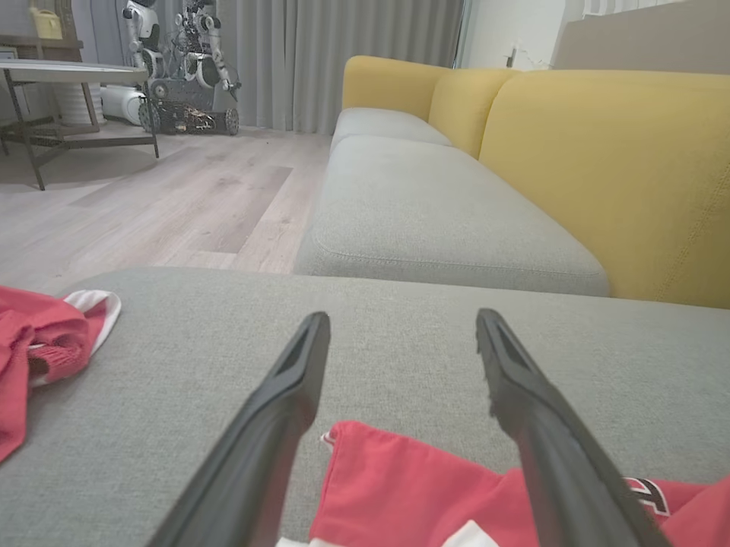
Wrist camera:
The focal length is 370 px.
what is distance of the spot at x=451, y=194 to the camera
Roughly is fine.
About 82cm from the camera.
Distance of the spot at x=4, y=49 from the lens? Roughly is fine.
It's roughly 214cm from the lens.
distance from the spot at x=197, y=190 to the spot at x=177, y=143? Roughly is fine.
I'd say 109cm.
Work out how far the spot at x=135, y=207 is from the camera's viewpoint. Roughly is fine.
Roughly 156cm from the viewpoint.
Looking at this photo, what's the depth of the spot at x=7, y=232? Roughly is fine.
About 129cm.
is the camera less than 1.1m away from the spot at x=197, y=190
No.
